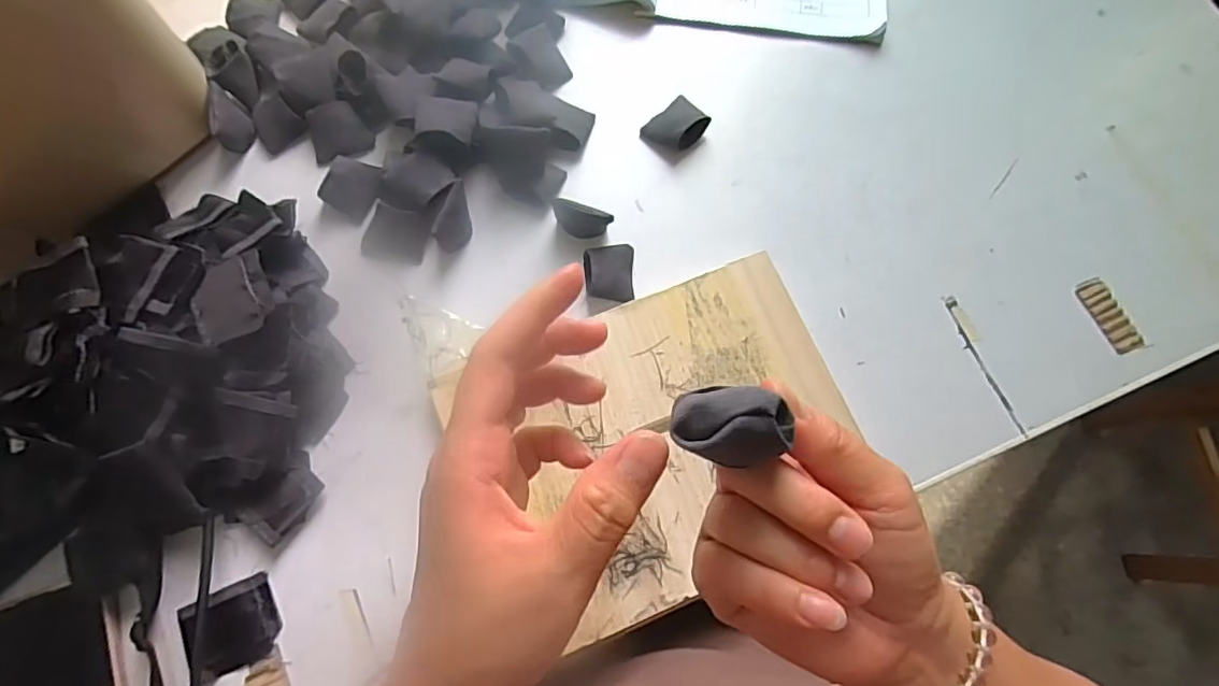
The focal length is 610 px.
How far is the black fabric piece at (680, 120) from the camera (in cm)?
46.5
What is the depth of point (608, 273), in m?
0.420
